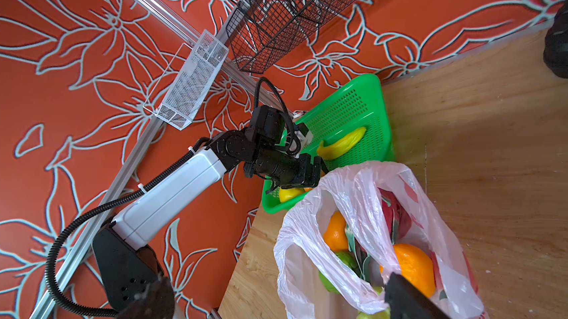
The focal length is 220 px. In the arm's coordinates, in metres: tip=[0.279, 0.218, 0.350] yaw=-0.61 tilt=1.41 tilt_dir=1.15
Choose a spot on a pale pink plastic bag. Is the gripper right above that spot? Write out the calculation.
Pale pink plastic bag: at (314, 310)
Going straight down, the gripper lands: below the image
Gap right in the image ≈ -0.165 m
Gap up in the image ≈ 0.069 m
Image right, in the arm's axes = (cos(yaw), sin(yaw)) = (cos(-0.61), sin(-0.61)) = (0.820, -0.573)
Image up, in the arm's axes = (-sin(yaw), cos(yaw)) = (0.573, 0.820)
Move = gap right · image right + gap up · image up = -0.165 · (0.820, -0.573) + 0.069 · (0.573, 0.820) = (-0.096, 0.151) m
Goal = tip + move = (0.279, 0.218) + (-0.096, 0.151) = (0.183, 0.369) m
Length of the move = √((-0.096)² + 0.151²) = 0.179 m
Lined up (within 0.02 m)? 0.179 ≥ 0.02, so no
